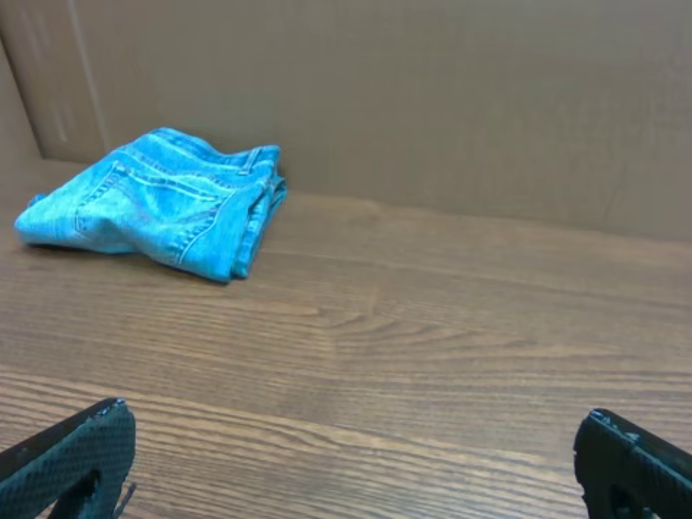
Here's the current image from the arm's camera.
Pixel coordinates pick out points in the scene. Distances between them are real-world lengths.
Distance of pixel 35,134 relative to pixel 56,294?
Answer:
38.5 cm.
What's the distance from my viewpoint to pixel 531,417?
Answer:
31.4 cm.
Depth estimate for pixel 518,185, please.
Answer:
57.0 cm.
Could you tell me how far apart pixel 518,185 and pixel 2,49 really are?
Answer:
67.4 cm.
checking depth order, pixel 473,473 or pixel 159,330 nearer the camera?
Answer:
Pixel 473,473.
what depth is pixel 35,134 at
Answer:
66.5 cm.
